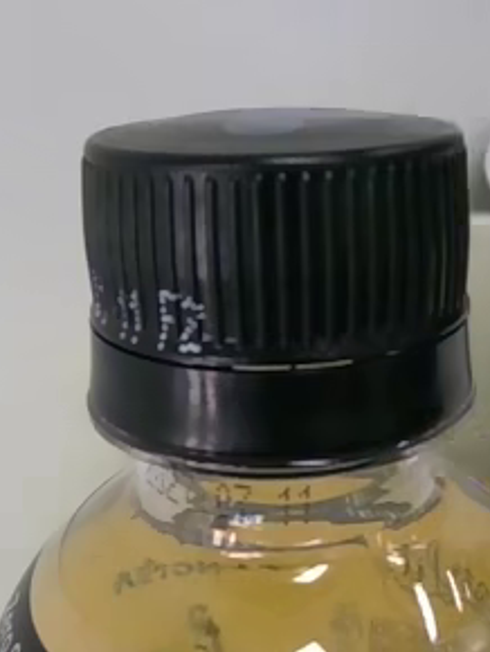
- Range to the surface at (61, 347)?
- 39.5 centimeters.
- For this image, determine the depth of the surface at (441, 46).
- 46.6 centimeters.
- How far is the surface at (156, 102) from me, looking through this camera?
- 39.5 centimeters.
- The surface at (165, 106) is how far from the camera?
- 39.7 centimeters.
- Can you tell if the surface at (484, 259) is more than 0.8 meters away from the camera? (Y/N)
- N.
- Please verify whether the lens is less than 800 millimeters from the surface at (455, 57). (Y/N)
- Y.
